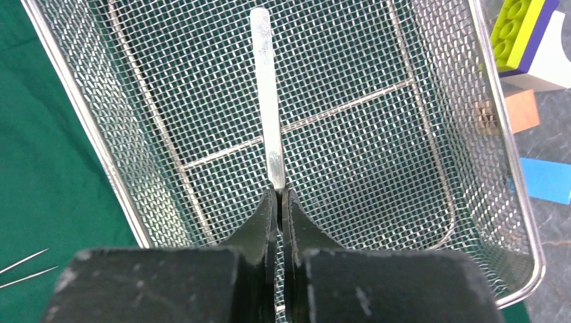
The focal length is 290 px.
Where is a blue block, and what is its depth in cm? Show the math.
Pixel: (546, 174)
Endpoints: (542, 198), (548, 162)
Apparent size = √((548 - 542)² + (198 - 162)²) = 36 px
Real size ≈ 3.2 cm
Distance from the camera = focal length · real size / apparent size = 290 · 3.2 / 36 = 25.8 cm
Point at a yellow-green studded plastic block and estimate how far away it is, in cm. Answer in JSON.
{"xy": [508, 44], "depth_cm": 22.5}
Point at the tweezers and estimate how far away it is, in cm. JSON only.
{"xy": [30, 276], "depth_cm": 25.1}
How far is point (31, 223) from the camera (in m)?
0.245
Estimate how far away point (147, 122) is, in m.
0.234
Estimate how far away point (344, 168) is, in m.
0.254
